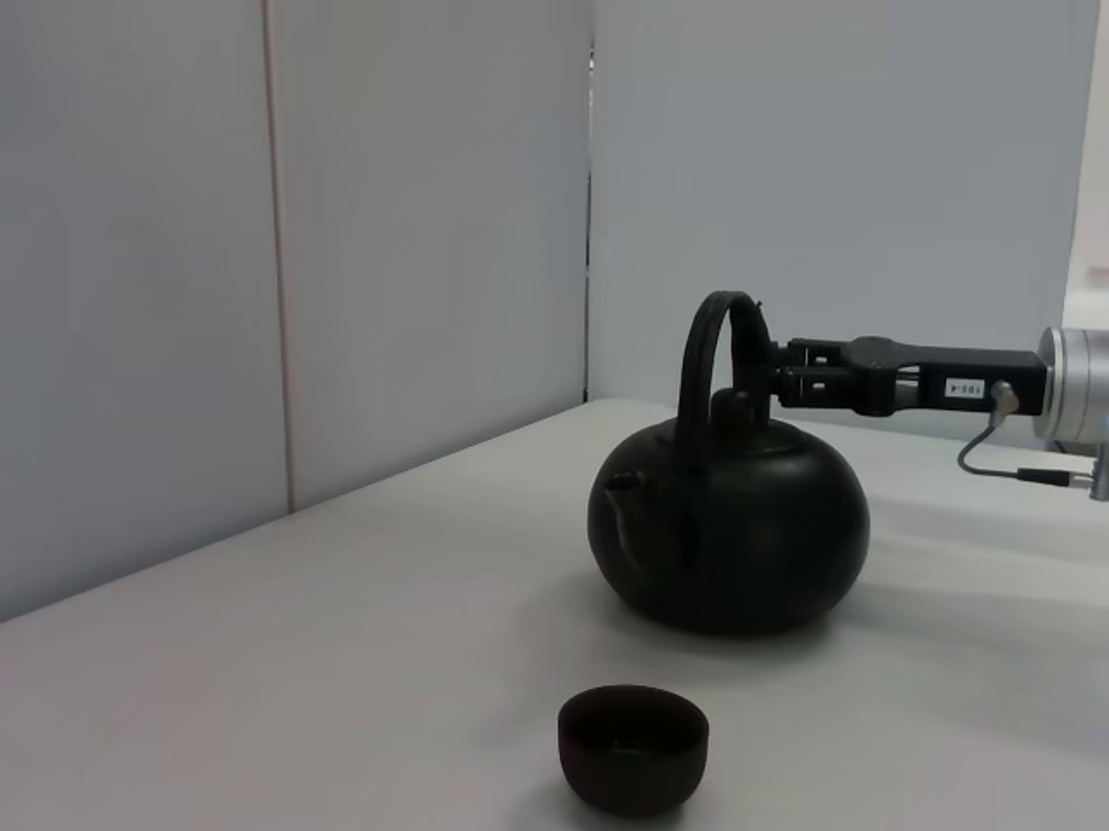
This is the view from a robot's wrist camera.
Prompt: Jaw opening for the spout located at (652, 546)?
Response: 1 inch.

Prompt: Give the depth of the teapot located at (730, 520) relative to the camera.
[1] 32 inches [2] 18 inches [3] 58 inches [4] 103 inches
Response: 2

